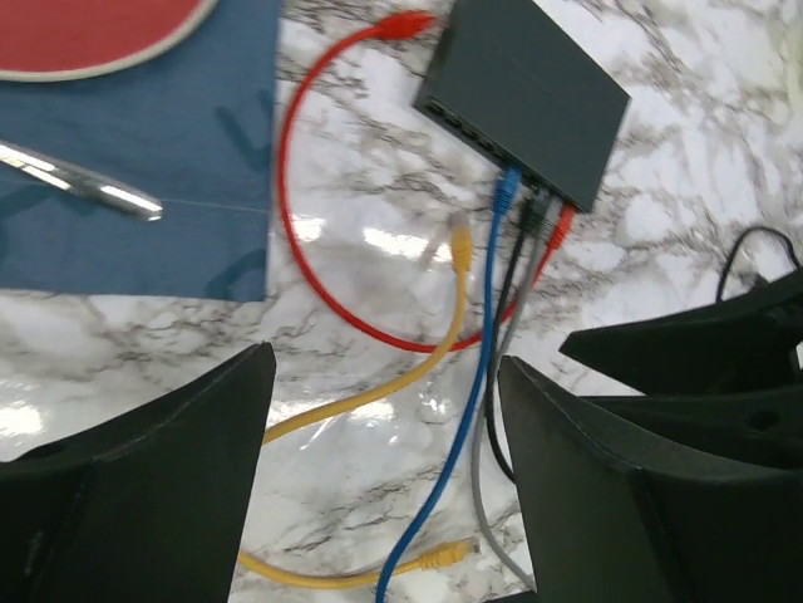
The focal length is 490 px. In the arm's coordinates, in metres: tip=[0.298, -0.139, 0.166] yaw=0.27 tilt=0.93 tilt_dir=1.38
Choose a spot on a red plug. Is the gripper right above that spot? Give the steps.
Red plug: at (399, 25)
Going straight down, the gripper lands at: (258, 324)
Offset right in the picture: about 0.082 m
Offset up in the picture: about 0.177 m
Picture right, in the arm's axes = (cos(yaw), sin(yaw)) = (cos(0.27), sin(0.27)) = (0.964, 0.267)
Picture up, in the arm's axes = (-sin(yaw), cos(yaw)) = (-0.267, 0.964)
Move = offset right * picture right + offset up * picture up = 0.082 * (0.964, 0.267) + 0.177 * (-0.267, 0.964) = (0.032, 0.193) m
Goal = tip + move = (0.298, -0.139) + (0.032, 0.193) = (0.330, 0.054) m
Length of the move = sqrt(0.032^2 + 0.193^2) = 0.196 m
Lined up (within 0.02 m)? 0.196 >= 0.02, so no
